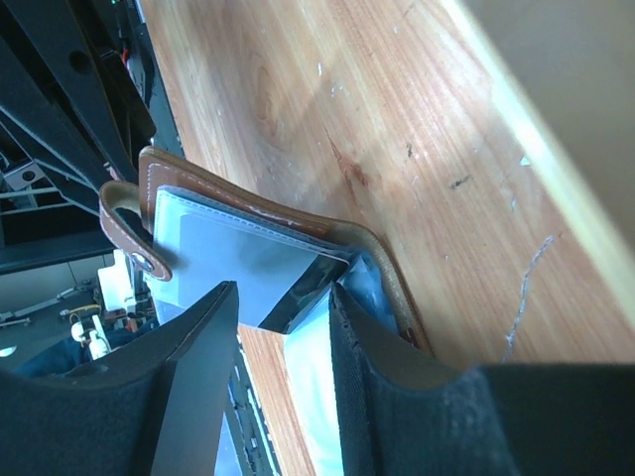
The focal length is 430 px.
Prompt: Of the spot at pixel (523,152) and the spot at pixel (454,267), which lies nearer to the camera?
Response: The spot at pixel (523,152)

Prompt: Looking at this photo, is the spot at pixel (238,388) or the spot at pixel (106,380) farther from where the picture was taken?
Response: The spot at pixel (238,388)

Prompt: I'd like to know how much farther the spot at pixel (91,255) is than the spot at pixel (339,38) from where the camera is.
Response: ~404.5 cm

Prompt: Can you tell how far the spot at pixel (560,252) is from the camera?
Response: ~8.4 cm

